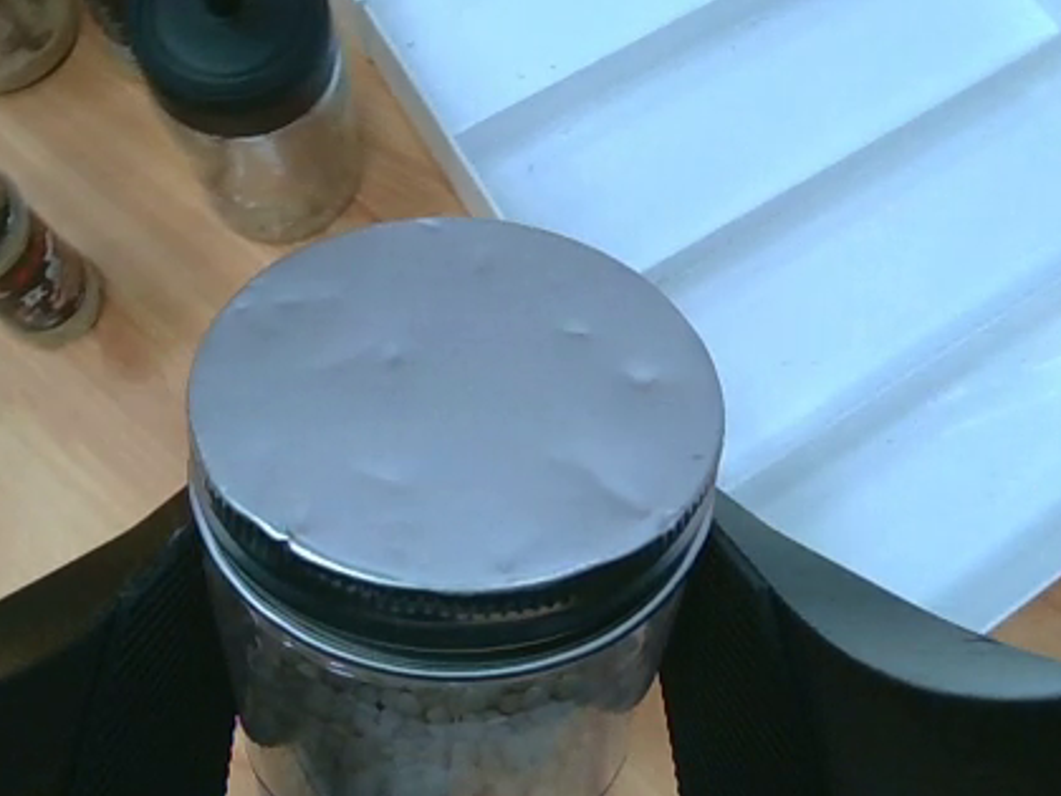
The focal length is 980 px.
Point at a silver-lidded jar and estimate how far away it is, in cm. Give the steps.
Location: (458, 420)
Edges: (215, 592), (678, 592)
Apparent size = 678 - 215 = 463 px
Real size ≈ 4.5 cm
Depth = focal length × real size / apparent size = 980 × 4.5 / 463 = 9.5 cm
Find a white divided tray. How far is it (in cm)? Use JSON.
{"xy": [738, 18], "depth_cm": 40.8}
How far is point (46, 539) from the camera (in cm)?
35.4
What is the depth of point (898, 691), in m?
0.07
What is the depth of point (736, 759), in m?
0.10
